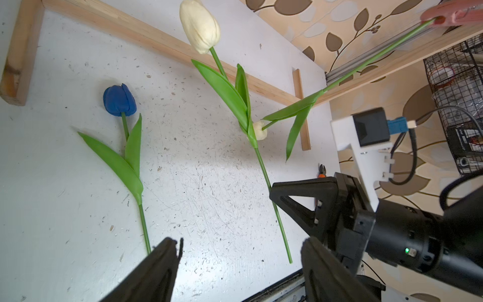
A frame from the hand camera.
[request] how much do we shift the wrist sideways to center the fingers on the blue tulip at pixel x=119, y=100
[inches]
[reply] left 6.8 in
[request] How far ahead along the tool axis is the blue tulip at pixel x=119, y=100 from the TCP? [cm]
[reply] 18.1 cm
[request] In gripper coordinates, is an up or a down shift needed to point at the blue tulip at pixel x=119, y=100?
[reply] up
